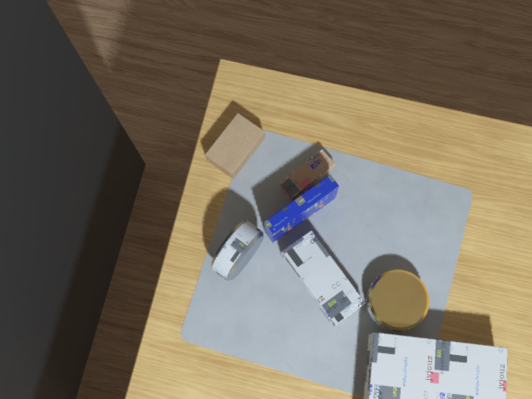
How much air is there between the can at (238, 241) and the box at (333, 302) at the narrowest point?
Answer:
~1.3 inches
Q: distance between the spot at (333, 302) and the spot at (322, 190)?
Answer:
~6.2 inches
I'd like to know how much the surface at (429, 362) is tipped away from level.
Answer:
~0 degrees
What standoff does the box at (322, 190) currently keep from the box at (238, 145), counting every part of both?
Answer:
~3.7 inches
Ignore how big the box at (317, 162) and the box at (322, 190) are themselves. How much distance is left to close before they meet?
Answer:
~0.5 inches
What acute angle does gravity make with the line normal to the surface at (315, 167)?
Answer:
~0 degrees
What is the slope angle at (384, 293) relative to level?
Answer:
~0 degrees
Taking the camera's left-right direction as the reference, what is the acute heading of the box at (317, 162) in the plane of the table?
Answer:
~39 degrees
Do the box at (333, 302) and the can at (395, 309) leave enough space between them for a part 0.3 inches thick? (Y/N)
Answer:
N
